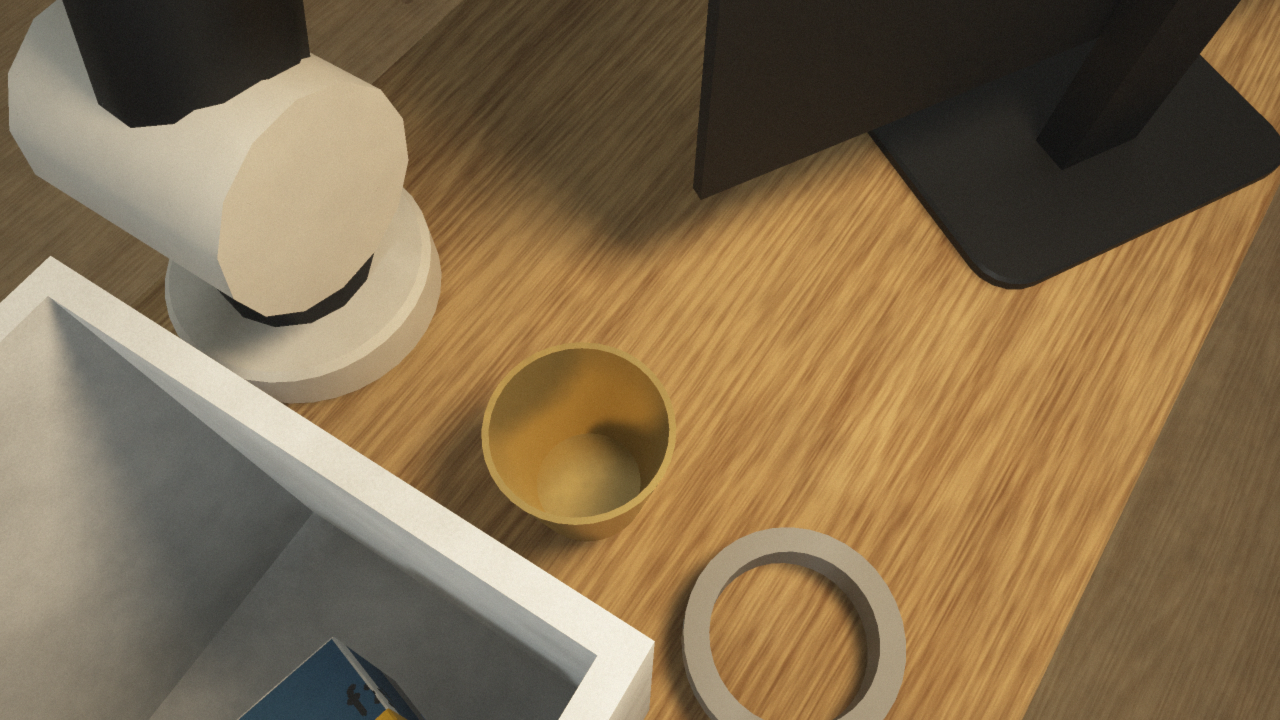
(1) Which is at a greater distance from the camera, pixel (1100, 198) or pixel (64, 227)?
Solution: Pixel (64, 227)
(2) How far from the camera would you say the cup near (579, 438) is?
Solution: ~0.454 m
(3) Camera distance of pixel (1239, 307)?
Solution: ~1.543 m
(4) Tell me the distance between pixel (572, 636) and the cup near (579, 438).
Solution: ~0.252 m
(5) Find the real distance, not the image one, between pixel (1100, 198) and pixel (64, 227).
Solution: ~1.742 m
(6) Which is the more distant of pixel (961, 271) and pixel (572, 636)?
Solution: Pixel (961, 271)
